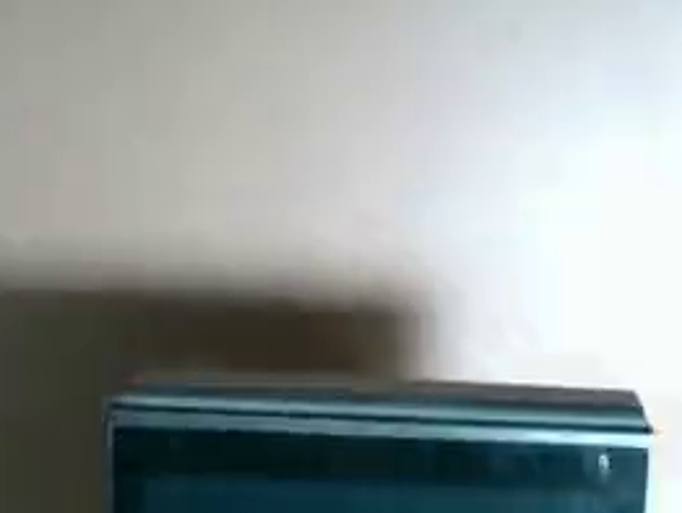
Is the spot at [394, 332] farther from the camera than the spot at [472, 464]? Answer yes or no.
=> yes
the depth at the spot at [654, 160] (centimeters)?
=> 19.1
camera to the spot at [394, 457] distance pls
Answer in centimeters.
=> 13.0
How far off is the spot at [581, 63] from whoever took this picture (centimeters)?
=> 19.0
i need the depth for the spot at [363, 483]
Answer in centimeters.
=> 13.1
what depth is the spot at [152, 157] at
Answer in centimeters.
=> 19.9
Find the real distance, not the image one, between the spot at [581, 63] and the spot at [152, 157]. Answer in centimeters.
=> 8.4
